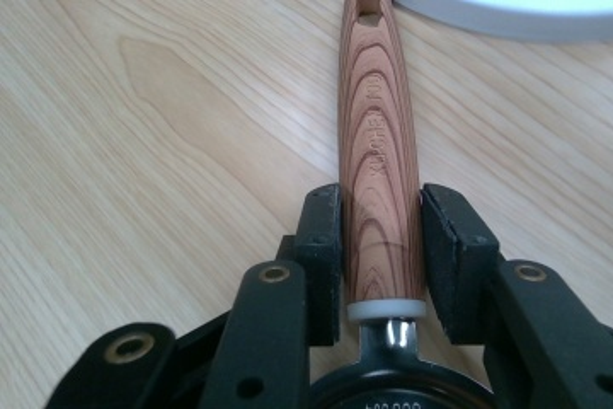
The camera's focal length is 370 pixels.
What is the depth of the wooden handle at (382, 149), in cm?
9.6
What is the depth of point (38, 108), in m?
0.144
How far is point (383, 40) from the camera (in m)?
0.111
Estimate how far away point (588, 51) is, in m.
0.130
